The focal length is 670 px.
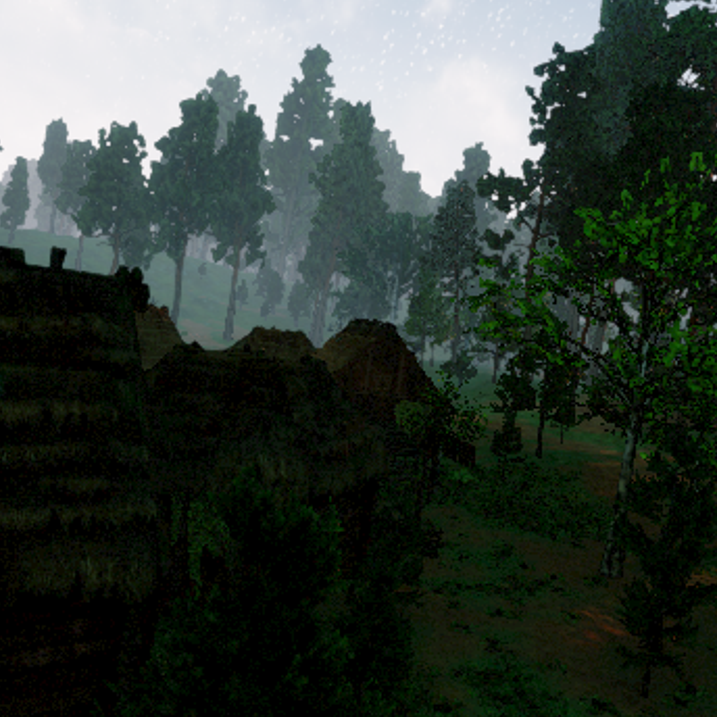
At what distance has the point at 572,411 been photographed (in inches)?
1604

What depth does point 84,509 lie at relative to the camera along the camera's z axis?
36.4 ft

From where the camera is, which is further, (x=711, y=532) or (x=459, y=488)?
(x=459, y=488)

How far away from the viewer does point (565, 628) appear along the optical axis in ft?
62.4

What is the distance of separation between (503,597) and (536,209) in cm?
5423

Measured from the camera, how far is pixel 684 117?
2119 inches

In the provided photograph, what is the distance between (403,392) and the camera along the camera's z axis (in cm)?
4202

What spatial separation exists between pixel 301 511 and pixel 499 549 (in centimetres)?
1962

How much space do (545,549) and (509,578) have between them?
10.0 ft

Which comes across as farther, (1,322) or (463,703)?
(463,703)

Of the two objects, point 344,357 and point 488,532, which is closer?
point 488,532

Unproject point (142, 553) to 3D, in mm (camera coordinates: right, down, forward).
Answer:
(-3285, 3059, 11182)

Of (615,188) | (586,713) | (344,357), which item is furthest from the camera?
(615,188)

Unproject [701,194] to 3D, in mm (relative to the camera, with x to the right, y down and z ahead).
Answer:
(28575, -13606, 51629)

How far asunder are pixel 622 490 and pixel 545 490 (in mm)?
11019

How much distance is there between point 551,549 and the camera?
25.0 m

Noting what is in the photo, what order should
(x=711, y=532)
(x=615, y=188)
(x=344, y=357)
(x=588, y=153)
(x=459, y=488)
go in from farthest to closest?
1. (x=588, y=153)
2. (x=615, y=188)
3. (x=344, y=357)
4. (x=459, y=488)
5. (x=711, y=532)

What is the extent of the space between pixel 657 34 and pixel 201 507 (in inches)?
2551

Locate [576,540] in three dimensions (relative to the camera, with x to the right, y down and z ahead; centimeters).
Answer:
(902, 751, 2649)

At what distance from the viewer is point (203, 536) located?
56.3 ft

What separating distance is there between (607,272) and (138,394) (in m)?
14.2

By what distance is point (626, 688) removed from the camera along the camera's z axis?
15548 mm
